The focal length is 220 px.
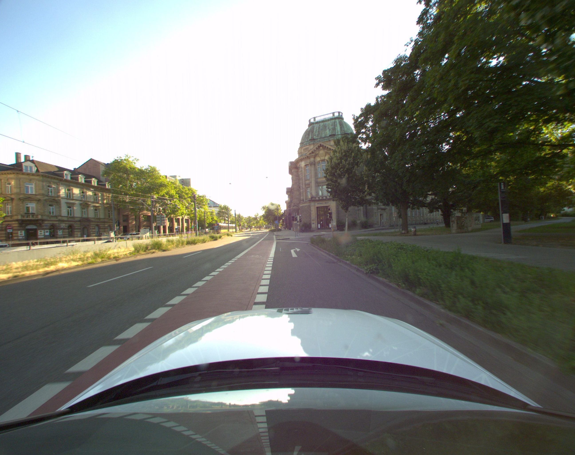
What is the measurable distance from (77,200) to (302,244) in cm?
5545

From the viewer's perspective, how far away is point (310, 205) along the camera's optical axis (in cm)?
4761

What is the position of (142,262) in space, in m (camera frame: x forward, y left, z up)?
(10.69, 7.38, -1.77)

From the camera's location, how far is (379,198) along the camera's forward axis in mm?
23214

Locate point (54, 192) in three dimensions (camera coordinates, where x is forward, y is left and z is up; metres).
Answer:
(42.32, 46.62, 6.51)

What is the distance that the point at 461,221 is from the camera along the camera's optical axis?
59.9ft

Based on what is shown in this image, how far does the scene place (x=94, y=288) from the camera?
233 inches

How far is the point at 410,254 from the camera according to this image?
678 centimetres

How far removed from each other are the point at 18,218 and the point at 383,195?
5965cm

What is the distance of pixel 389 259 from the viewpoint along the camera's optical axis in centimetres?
636

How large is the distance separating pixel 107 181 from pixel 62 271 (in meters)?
66.0

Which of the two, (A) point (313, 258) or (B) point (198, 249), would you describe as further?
(B) point (198, 249)

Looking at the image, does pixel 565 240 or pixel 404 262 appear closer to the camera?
pixel 404 262

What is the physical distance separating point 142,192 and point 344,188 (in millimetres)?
51323

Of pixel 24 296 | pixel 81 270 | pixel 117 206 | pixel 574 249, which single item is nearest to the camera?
pixel 24 296

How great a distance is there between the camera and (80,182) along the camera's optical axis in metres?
48.6

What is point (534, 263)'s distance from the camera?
5.74 meters

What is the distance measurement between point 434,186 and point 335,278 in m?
13.7

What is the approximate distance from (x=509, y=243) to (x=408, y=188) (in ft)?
17.1

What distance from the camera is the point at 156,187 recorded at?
5411cm

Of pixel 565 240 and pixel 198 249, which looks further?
pixel 198 249

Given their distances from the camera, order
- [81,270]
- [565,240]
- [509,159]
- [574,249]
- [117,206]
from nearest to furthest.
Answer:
[574,249], [81,270], [565,240], [509,159], [117,206]

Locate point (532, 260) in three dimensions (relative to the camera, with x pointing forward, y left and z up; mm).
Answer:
(6206, -6941, -964)
